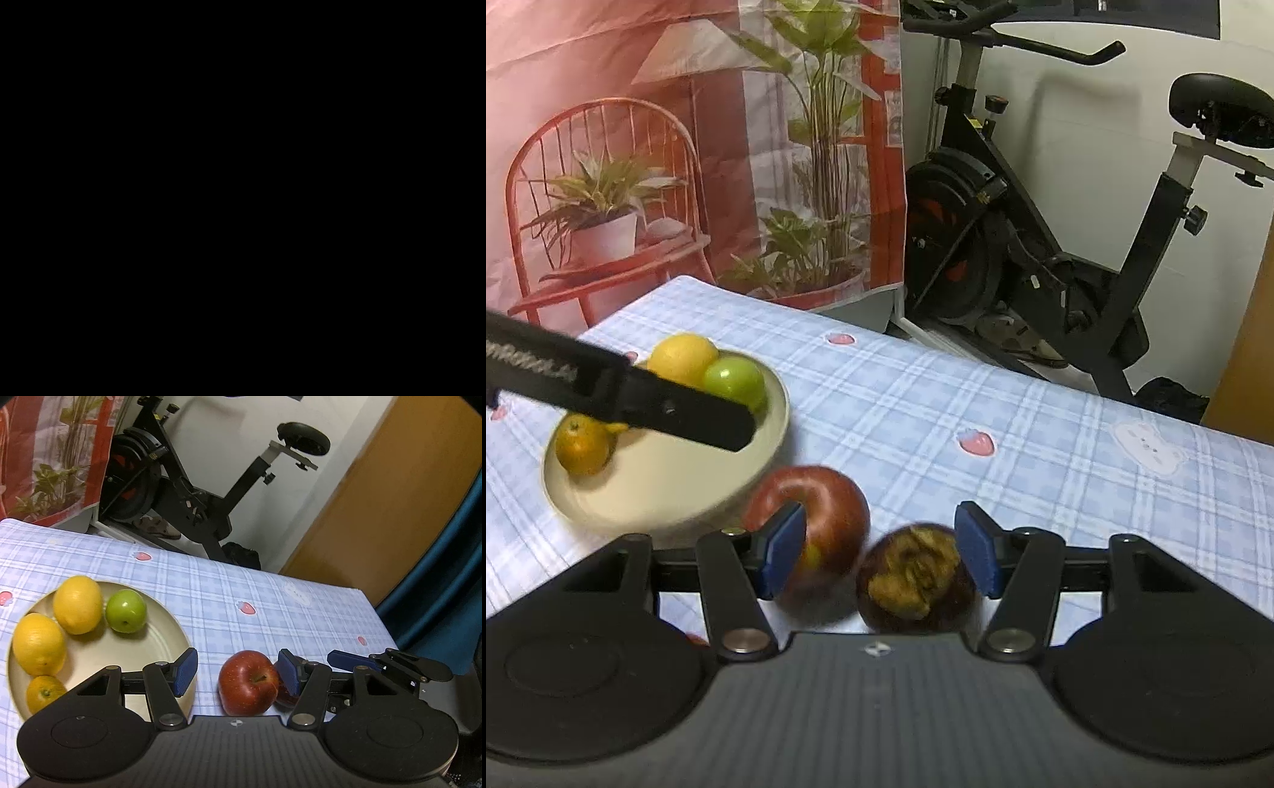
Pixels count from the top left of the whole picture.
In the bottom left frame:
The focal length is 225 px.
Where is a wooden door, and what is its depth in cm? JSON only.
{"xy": [376, 510], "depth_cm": 44.9}
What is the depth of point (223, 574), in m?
0.372
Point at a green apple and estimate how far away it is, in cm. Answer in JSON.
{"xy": [126, 611], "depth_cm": 19.8}
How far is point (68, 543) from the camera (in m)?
0.267
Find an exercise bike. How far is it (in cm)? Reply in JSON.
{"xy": [193, 495], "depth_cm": 67.9}
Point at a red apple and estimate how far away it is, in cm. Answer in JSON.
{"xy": [248, 682], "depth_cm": 18.8}
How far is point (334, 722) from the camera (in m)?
0.055
